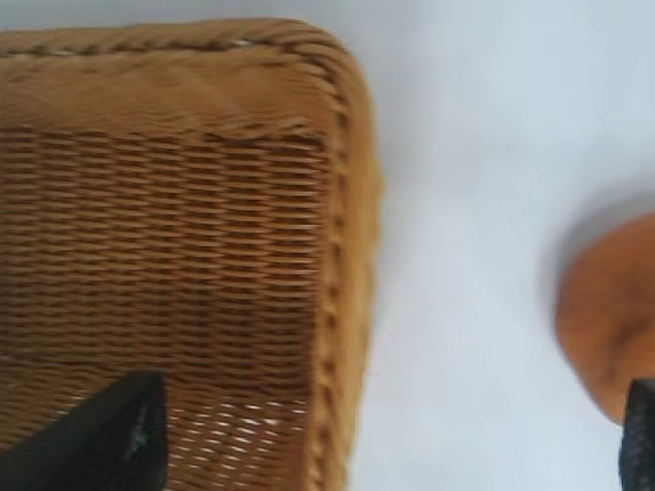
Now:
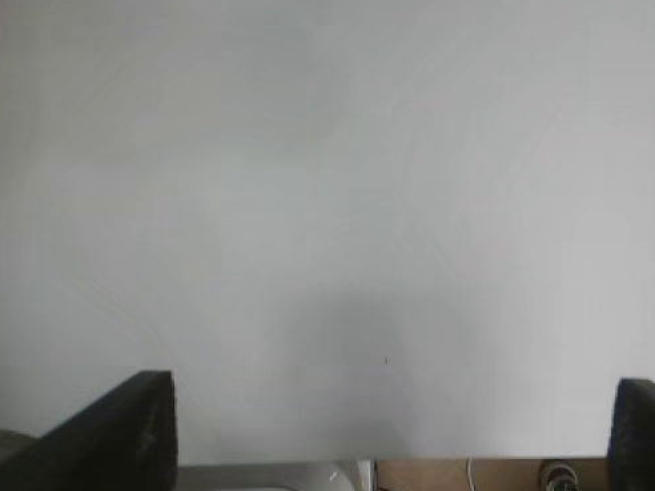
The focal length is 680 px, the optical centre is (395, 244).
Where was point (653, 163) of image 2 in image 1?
out of view
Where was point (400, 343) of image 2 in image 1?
out of view
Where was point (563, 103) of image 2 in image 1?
out of view
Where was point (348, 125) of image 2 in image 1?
out of view
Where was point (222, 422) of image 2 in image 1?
out of view
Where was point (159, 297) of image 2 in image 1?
out of view
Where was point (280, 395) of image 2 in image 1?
out of view
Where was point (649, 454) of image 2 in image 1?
on the gripper
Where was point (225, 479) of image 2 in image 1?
out of view
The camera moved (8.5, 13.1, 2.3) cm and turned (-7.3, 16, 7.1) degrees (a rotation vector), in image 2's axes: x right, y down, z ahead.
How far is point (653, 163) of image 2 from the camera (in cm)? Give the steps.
Match in image 1: out of view, so can't triangulate
Depth ≈ 30.5 cm
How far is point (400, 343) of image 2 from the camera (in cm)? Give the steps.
Match in image 1: out of view, so can't triangulate
Depth ≈ 31.7 cm
